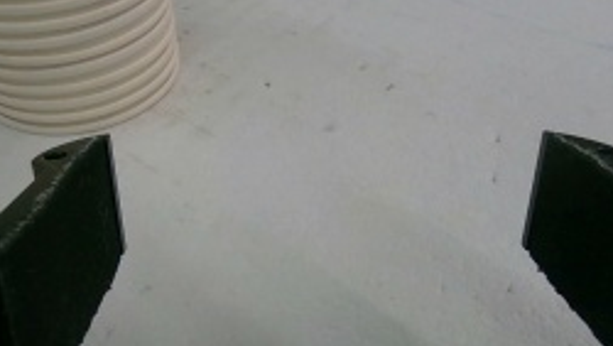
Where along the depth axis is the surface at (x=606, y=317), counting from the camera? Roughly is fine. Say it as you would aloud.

nine centimetres

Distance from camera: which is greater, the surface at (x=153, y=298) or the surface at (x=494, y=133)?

the surface at (x=494, y=133)

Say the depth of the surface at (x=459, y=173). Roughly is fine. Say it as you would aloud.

seventeen centimetres

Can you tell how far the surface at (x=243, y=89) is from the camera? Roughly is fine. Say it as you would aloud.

nineteen centimetres

